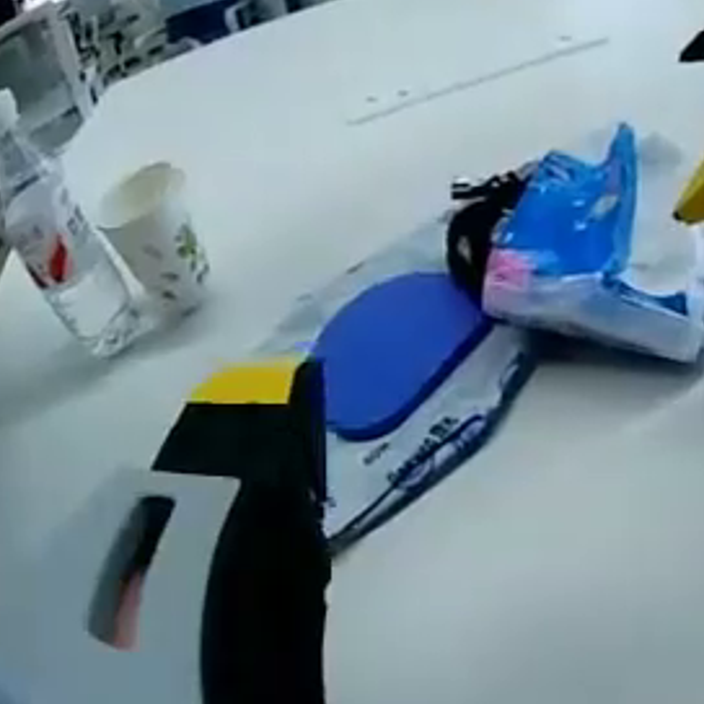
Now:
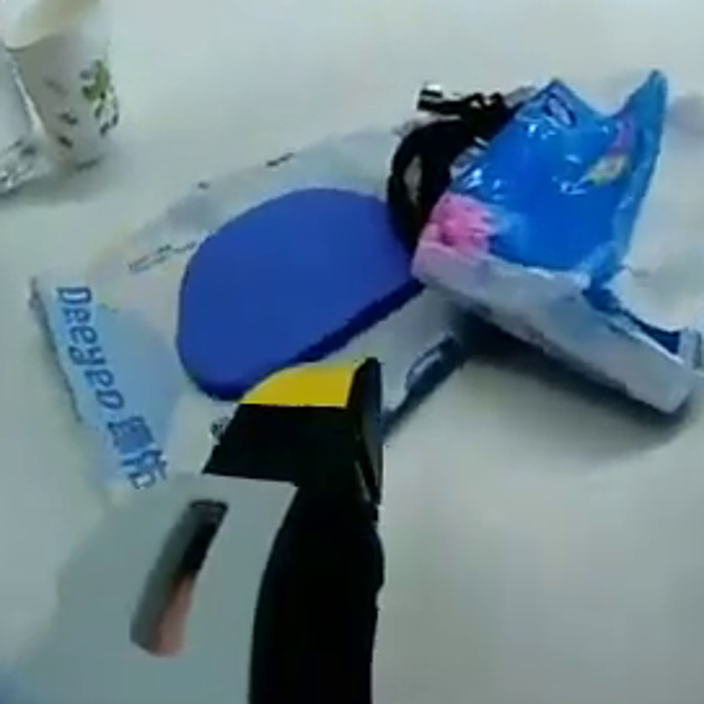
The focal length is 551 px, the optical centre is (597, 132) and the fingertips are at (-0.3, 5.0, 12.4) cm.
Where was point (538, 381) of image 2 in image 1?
[589, 365]
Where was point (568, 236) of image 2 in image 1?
[586, 257]
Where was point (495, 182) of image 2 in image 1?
[526, 234]
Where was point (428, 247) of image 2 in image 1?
[490, 287]
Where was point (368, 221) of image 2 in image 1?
[441, 289]
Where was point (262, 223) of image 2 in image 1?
[362, 312]
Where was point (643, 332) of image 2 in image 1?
[654, 302]
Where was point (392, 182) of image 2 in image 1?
[450, 256]
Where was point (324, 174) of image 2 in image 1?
[400, 265]
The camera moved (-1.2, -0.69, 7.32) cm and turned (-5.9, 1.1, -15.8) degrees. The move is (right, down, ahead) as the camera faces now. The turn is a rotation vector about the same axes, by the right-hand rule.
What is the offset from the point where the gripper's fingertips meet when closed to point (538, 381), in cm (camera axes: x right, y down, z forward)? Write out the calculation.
Match in image 1: (589, 365)
Lens distortion: significant, but it mostly cancels in the depth
With the camera's turn undone = (589, 365) rotated by (5.9, -1.1, 15.8) degrees = (526, 290)
Shift in y = 290 - 381 = -91 px
Pixels from centre = 290 - 132 = 158 px
Depth = (focal length × move down - pixels from centre × move ahead) / shift = (551 × (-0.69) - 158 × 7.32) / (-91) = (-380.19 - 1156.56) / (-91) = -1536.75 / (-91) = 16.9 cm
Right of the camera ≈ -2.0 cm
Down from the camera ≈ 8.3 cm
Offset = (right, down, depth) - fingertips = (-2.0, 8.3, 16.9) - (-0.3, 5.0, 12.4) = (-1.7, 3.3, 4.5) cm
Between the fingers? no
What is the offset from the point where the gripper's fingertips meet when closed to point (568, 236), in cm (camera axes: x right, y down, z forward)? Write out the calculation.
Match in image 1: (586, 257)
Lens distortion: small
With the camera's turn undone = (586, 257) rotated by (5.9, -1.1, 15.8) degrees = (550, 190)
Shift in y = 190 - 236 = -46 px
Pixels from centre = 190 - 132 = 58 px
Depth = (focal length × move down - pixels from centre × move ahead) / shift = (551 × (-0.69) - 58 × 7.32) / (-46) = (-380.19 - 424.56) / (-46) = -804.75 / (-46) = 17.5 cm
Right of the camera = (x - centre x) × depth / focal length = (568 - 597) × 17.5 / 551 = -0.9 cm
Down from the camera = (y - centre y) × depth / focal length = (236 - 132) × 17.5 / 551 = 3.3 cm
Offset = (right, down, depth) - fingertips = (-0.9, 3.3, 17.5) - (-0.3, 5.0, 12.4) = (-0.6, -1.7, 5.1) cm
Between the fingers? no
